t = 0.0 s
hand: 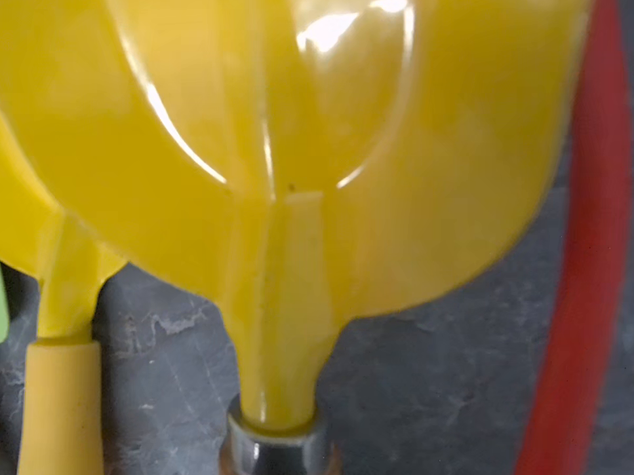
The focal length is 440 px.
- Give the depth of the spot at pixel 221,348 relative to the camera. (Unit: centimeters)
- 10.5 centimetres
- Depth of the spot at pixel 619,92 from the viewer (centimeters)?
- 8.1 centimetres
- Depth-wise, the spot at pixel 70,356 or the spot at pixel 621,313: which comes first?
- The spot at pixel 621,313
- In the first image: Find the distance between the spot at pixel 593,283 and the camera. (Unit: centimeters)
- 8.2 centimetres
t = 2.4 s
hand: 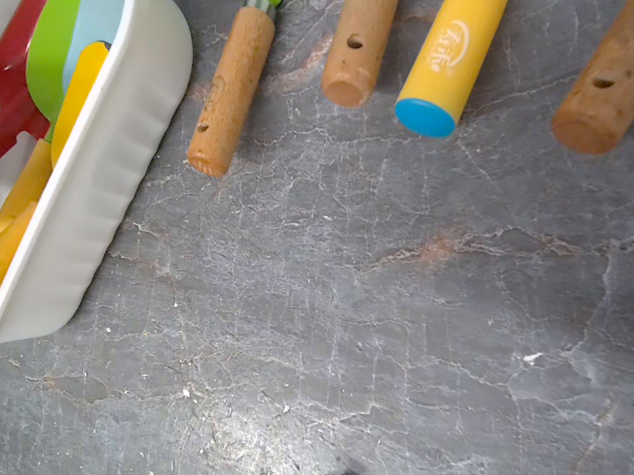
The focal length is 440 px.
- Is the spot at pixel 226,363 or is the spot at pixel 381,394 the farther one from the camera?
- The spot at pixel 226,363
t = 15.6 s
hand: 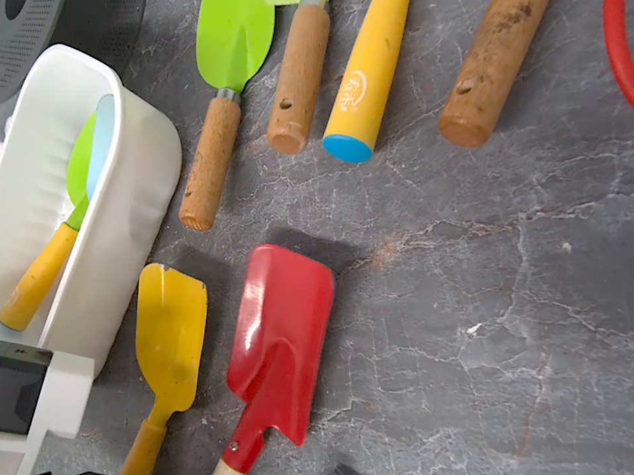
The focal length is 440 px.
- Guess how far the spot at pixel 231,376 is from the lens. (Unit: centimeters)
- 25.0 centimetres
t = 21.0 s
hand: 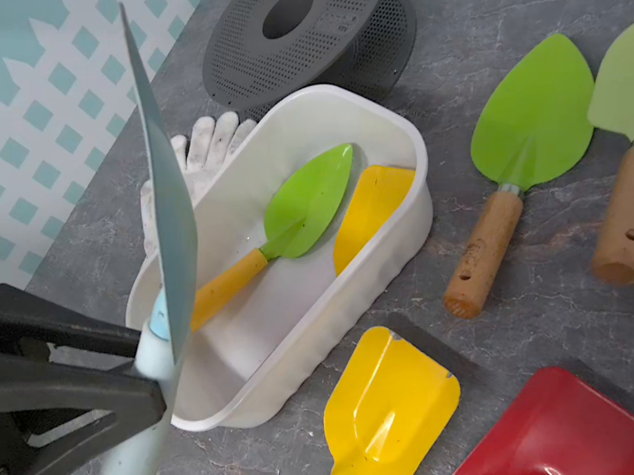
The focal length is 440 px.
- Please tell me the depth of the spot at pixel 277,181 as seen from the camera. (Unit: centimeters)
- 40.3 centimetres
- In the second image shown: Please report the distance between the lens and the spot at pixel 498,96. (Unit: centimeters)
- 20.4 centimetres
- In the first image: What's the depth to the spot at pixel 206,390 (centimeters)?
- 10.6 centimetres
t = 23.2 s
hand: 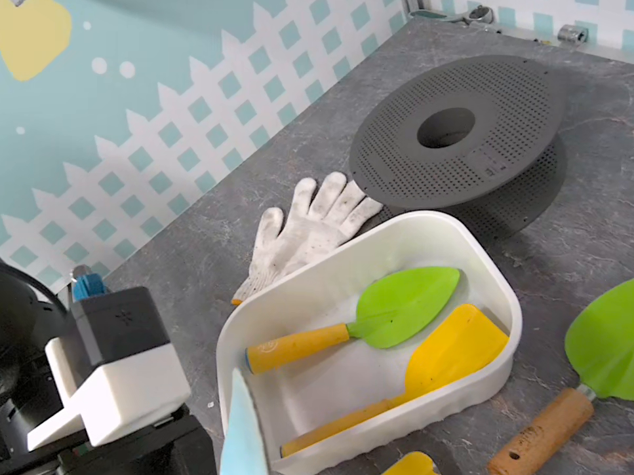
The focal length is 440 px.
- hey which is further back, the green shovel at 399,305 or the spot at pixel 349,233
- The spot at pixel 349,233
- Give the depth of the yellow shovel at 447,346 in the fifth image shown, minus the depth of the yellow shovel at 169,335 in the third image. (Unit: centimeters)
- 8.7 centimetres
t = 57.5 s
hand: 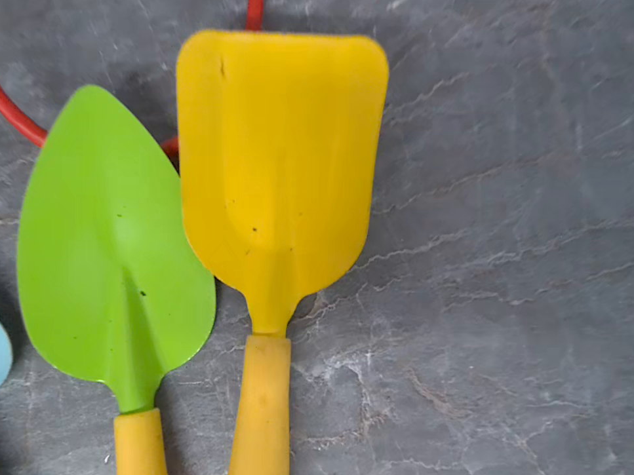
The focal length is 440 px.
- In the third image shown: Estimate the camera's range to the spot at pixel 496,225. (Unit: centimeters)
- 20.8 centimetres
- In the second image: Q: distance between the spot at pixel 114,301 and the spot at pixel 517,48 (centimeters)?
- 25.3 centimetres
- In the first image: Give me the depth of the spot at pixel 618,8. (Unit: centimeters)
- 8.2 centimetres
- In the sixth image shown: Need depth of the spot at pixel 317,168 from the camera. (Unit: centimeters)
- 16.8 centimetres
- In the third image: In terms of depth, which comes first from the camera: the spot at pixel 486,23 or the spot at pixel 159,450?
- The spot at pixel 486,23
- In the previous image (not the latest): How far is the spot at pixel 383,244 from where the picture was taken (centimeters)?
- 42.6 centimetres
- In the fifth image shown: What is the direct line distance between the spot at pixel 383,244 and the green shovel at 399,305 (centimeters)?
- 5.6 centimetres
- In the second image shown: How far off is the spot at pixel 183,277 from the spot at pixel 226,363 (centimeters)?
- 5.6 centimetres
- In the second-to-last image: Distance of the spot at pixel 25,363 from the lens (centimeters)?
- 21.4 centimetres
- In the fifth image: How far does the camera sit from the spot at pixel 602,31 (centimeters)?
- 56.8 centimetres
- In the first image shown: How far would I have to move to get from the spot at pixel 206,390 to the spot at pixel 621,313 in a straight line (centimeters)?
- 8.8 centimetres
